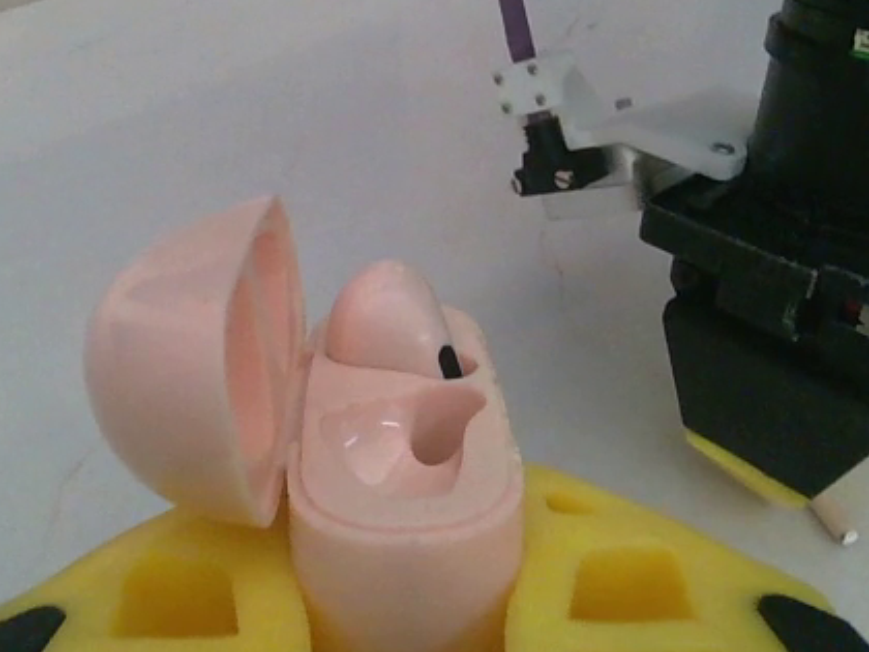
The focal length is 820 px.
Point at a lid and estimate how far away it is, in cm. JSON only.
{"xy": [197, 332], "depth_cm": 6.4}
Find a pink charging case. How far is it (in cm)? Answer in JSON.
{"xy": [394, 460], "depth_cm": 7.4}
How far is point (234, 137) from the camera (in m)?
0.38
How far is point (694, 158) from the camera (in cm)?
21.0
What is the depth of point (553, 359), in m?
0.28
